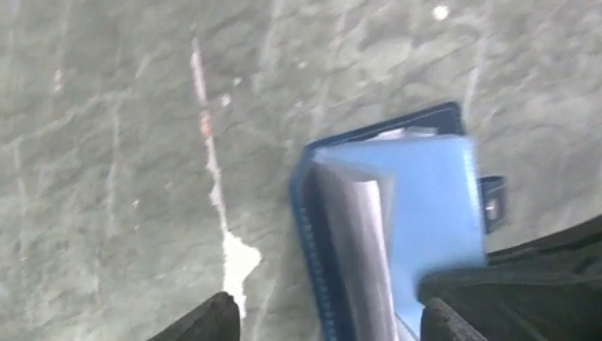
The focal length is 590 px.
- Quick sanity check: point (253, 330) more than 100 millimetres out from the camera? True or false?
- True
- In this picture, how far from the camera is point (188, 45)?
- 231 millimetres
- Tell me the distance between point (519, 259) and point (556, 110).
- 132 millimetres
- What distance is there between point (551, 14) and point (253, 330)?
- 221 millimetres
